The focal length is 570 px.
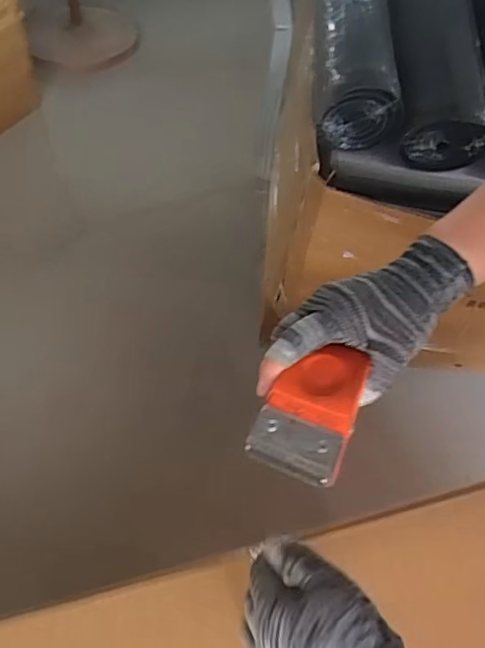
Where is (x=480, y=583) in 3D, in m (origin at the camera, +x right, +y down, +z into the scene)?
(0.212, 0.230, 0.518)

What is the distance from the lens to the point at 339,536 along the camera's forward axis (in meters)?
0.526

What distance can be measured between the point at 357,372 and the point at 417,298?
6.9cm

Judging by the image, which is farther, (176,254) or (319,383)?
(176,254)

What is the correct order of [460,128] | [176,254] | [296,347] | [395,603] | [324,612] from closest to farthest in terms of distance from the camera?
[324,612]
[296,347]
[395,603]
[460,128]
[176,254]

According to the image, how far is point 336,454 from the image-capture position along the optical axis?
360 millimetres

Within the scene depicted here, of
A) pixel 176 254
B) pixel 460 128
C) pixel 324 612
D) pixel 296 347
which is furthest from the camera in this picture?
pixel 176 254

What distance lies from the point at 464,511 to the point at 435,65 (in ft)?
2.261

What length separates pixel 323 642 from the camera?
1.137 ft

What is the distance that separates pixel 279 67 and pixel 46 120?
911 mm

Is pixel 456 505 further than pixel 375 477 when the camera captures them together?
No

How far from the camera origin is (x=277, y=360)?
0.397 meters

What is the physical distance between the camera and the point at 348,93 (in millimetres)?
789

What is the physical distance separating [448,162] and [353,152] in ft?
0.466

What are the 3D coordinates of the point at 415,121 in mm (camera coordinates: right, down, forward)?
(244, -286, 797)

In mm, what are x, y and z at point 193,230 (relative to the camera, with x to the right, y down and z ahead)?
(-149, -286, 1713)

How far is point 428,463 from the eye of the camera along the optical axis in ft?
4.648

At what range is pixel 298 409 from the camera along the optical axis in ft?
1.243

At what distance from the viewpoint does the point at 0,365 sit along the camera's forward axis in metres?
1.631

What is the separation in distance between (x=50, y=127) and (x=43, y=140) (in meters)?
0.081

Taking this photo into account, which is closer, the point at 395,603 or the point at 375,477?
the point at 395,603

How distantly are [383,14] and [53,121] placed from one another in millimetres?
1317

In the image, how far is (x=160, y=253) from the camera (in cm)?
172.0
